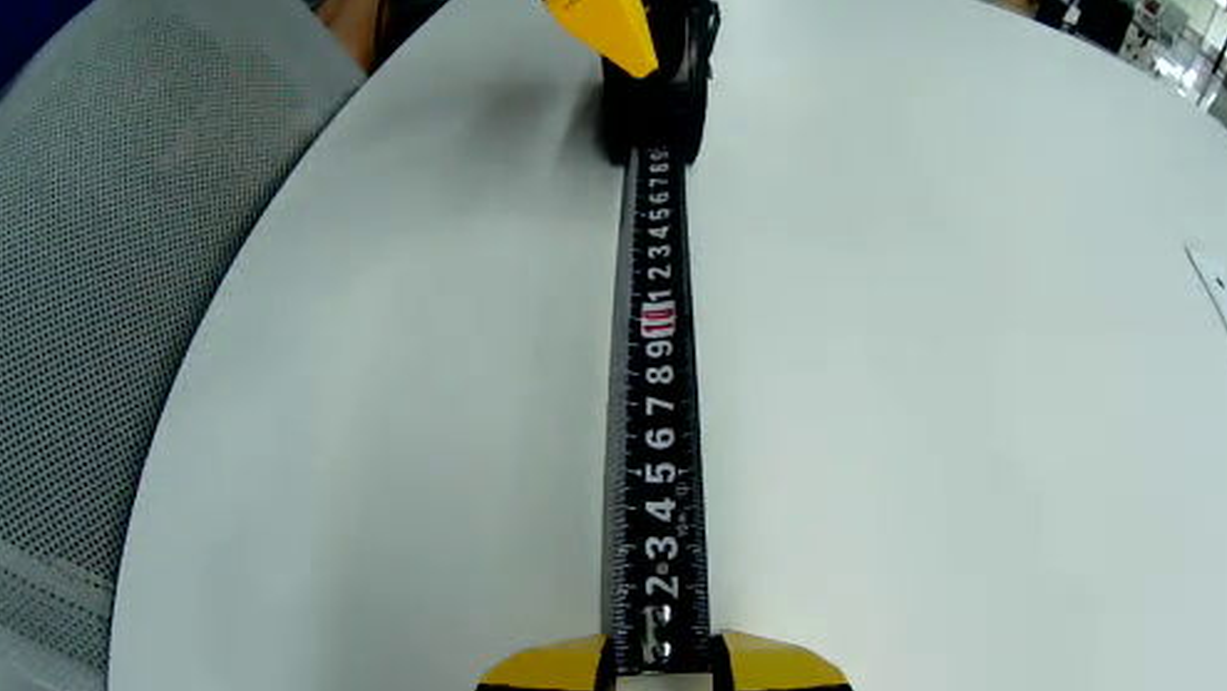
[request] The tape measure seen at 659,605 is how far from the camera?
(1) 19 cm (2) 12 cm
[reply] 2
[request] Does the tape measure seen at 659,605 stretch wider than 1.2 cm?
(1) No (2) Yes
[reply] 2
